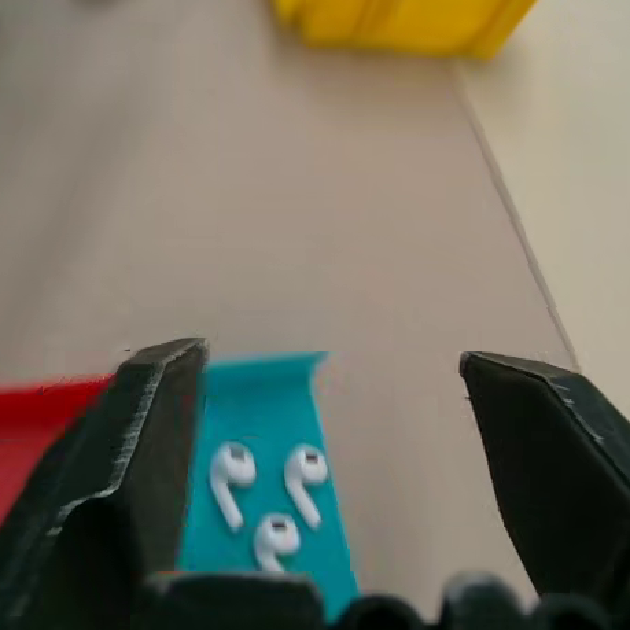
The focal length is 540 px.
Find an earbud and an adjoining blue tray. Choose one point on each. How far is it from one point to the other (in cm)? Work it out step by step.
Earbud: at (304, 467), depth: about 20.3 cm
Adjoining blue tray: at (273, 401), depth: about 21.4 cm
Difference in the image plane: about 2.6 cm
Depth difference = 21.4 - 20.3 = 1.1 cm
Distance = sqrt(difference in the image plane^2 + depth difference^2) = sqrt(2.6^2 + 1.1^2) = 2.8 cm
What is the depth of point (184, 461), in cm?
8.1
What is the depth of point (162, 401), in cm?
7.2
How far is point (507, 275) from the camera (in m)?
0.291
